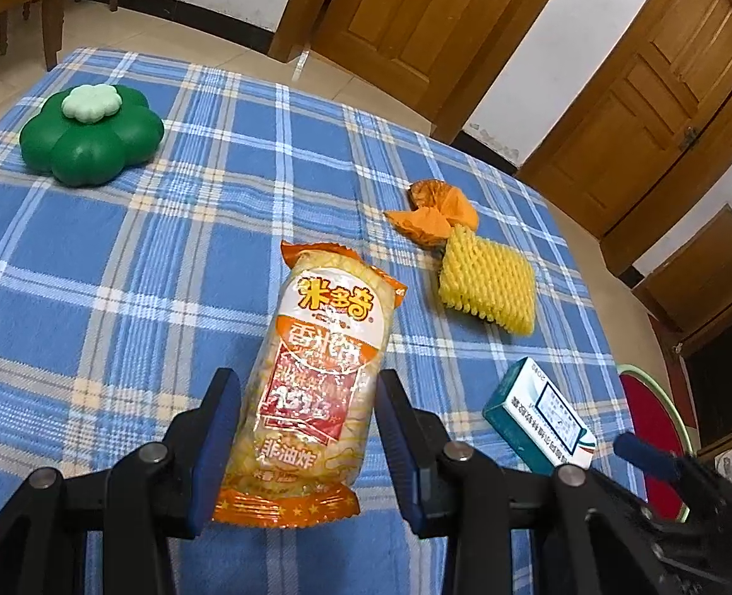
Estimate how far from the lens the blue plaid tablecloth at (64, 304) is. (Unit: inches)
I'd estimate 5.5 inches.
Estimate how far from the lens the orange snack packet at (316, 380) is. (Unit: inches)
I'd estimate 4.5 inches.
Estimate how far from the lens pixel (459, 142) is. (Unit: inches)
I'd estimate 68.3 inches.
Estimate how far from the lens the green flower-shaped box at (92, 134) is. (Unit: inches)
I'd estimate 6.5 inches.
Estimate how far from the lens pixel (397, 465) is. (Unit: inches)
I'd estimate 3.6 inches.
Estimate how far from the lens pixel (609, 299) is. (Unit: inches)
I'd estimate 71.8 inches.
